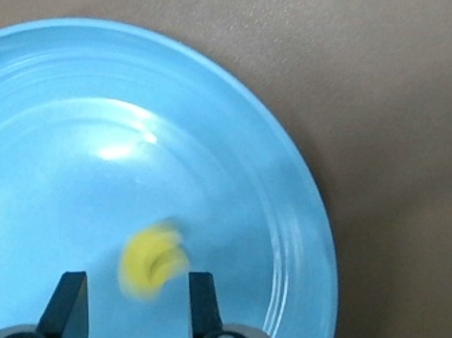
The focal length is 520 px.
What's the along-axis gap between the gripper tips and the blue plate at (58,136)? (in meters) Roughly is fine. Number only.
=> 0.06
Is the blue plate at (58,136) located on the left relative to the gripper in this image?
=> yes
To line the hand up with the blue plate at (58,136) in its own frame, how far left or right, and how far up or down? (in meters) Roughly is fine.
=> left 0.04, up 0.04
